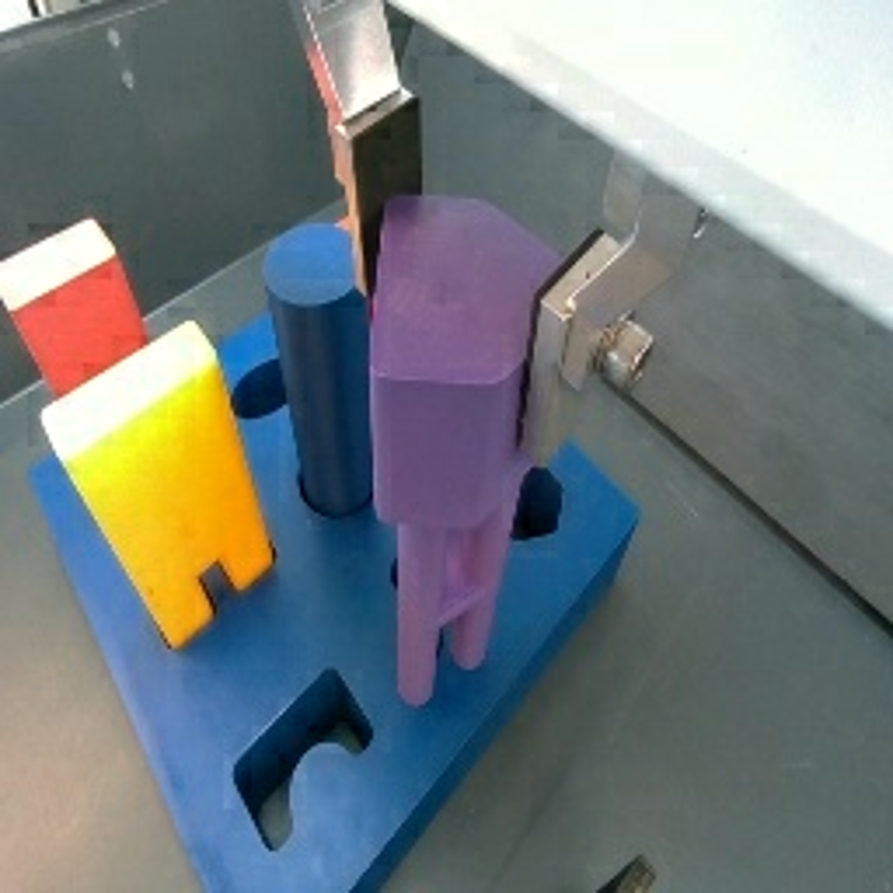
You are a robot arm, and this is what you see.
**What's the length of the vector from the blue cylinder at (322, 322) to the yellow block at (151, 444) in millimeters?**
67 mm

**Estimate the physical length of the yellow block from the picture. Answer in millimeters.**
101 mm

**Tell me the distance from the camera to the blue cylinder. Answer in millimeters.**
205 mm

